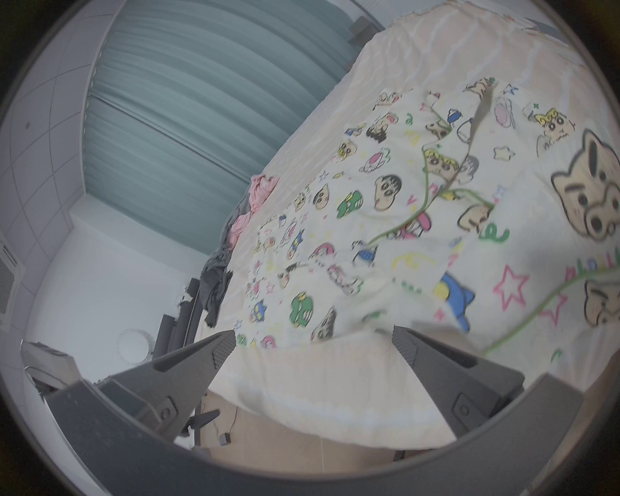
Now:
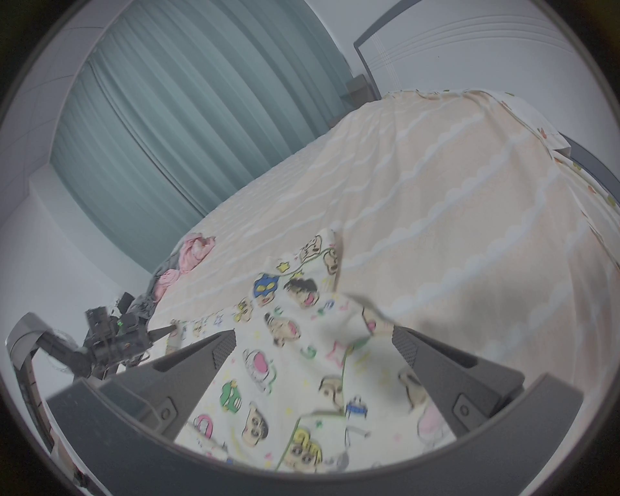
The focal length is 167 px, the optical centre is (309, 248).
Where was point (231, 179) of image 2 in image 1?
[268, 142]
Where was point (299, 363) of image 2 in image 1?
[404, 131]
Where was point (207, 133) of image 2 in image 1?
[235, 108]
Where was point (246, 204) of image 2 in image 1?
[297, 143]
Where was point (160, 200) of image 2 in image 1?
[207, 183]
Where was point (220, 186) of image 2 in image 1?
[258, 152]
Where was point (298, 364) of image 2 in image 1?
[404, 132]
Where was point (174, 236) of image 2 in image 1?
[227, 213]
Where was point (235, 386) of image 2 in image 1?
[352, 195]
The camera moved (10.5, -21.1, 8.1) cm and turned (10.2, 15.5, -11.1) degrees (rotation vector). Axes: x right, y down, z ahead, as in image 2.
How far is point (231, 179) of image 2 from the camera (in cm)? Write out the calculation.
In image 1: (268, 142)
Lens distortion: too large to triangulate
Depth by eye: about 130.6 cm
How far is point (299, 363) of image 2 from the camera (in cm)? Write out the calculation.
In image 1: (404, 131)
Lens distortion: too large to triangulate
Depth by eye: about 14.7 cm
